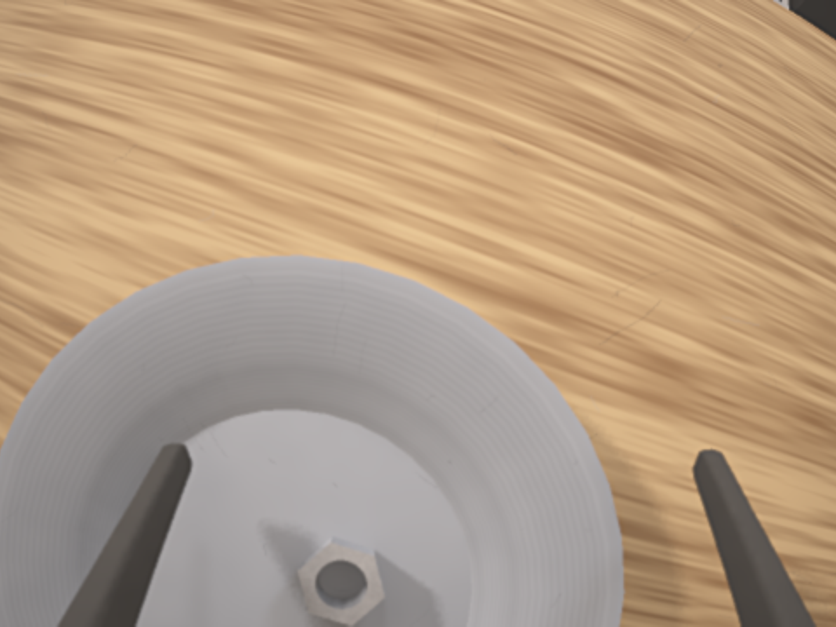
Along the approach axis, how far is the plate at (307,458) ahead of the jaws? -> Around 1.1 cm.
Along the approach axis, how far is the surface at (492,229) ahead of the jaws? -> Around 5.9 cm.
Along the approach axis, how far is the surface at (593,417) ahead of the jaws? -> Around 2.8 cm.
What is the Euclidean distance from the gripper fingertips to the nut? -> Around 3.9 cm.
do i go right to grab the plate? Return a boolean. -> False
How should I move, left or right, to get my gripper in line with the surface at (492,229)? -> Right.
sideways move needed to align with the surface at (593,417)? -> Right by 3.6 cm.
